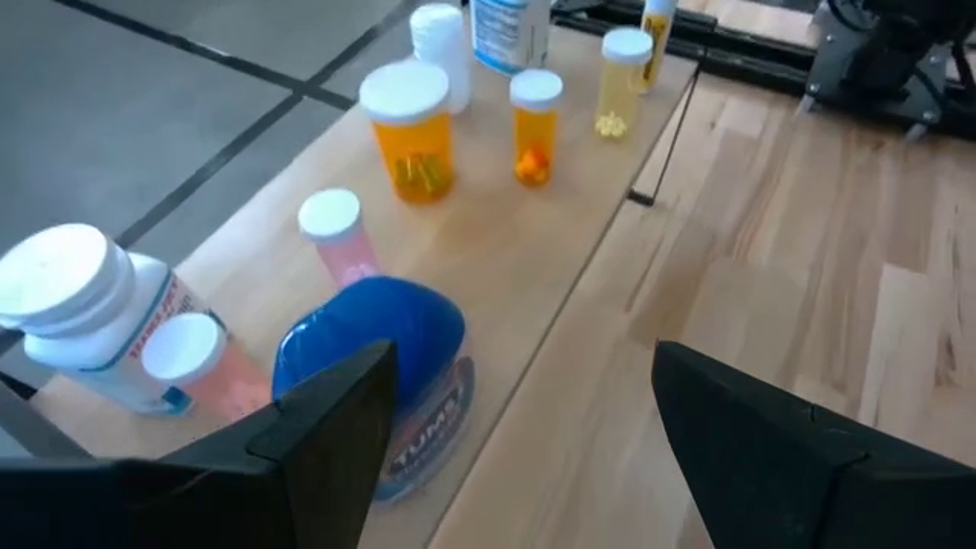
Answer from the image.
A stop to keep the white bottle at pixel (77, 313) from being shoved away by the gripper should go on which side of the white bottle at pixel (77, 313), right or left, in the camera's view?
left
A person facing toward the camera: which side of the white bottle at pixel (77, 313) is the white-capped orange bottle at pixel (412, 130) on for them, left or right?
left
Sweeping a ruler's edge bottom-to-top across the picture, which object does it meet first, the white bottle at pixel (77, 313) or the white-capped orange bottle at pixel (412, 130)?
the white bottle
